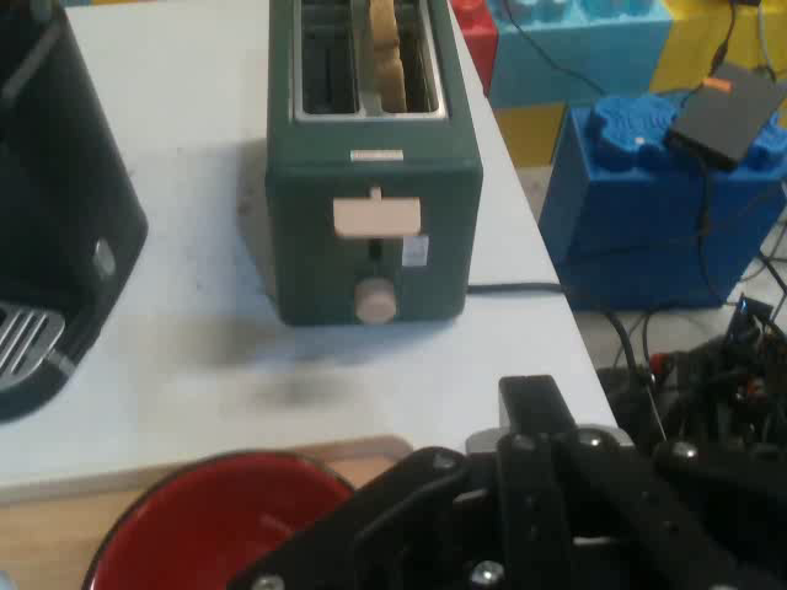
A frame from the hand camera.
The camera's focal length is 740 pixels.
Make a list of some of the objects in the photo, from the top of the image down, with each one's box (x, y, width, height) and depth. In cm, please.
blue plastic block: [487, 0, 184, 108], 127.1 cm
black coffee machine: [0, 0, 148, 420], 48.2 cm
green toaster: [262, 0, 221, 326], 42.5 cm
red plastic block: [451, 0, 47, 96], 120.5 cm
yellow plastic block: [651, 0, 136, 92], 126.8 cm
bread slice: [369, 0, 38, 113], 45.2 cm
blue plastic block: [540, 95, 247, 215], 108.0 cm
yellow plastic block: [496, 103, 70, 64], 140.7 cm
wooden tray: [0, 438, 412, 152], 45.2 cm
red bowl: [82, 452, 271, 138], 42.7 cm

